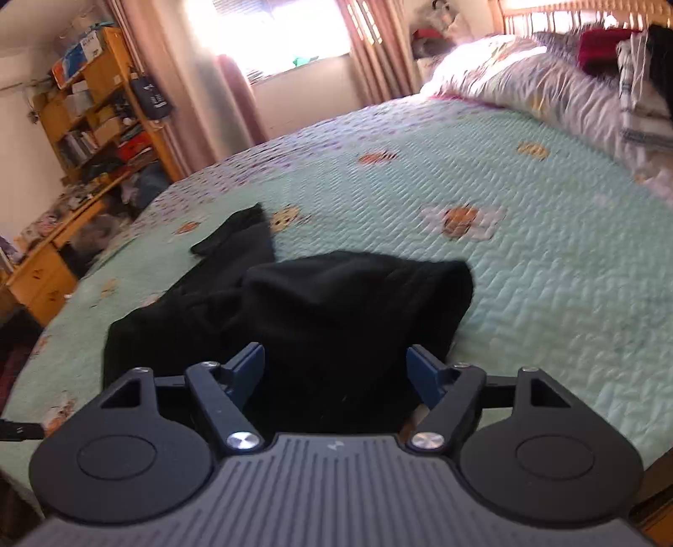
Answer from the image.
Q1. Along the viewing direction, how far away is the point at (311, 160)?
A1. The depth is 34.6 inches.

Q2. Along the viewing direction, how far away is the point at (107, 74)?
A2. The depth is 58.3 inches.

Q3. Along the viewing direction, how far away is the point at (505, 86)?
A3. The depth is 28.7 inches.

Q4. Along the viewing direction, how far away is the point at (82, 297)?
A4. The depth is 30.6 inches.

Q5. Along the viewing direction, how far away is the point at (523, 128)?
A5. The depth is 23.5 inches.

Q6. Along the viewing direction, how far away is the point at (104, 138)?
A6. The depth is 69.2 inches.

